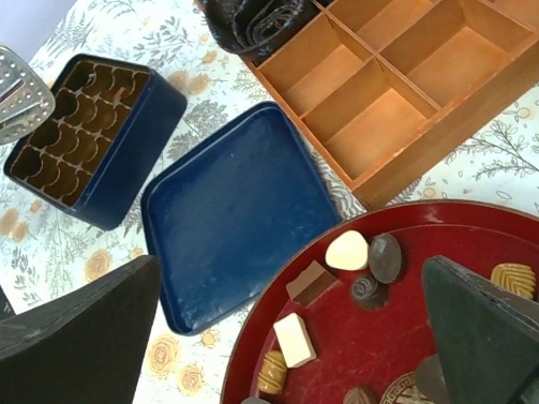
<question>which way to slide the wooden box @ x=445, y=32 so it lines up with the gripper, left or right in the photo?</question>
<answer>Left.</answer>
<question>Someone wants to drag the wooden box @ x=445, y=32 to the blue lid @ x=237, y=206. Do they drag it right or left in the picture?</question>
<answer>Left.</answer>
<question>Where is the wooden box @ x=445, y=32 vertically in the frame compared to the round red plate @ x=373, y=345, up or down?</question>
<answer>Up.</answer>
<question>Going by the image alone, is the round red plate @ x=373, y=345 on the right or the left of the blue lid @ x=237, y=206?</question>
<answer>Right.</answer>
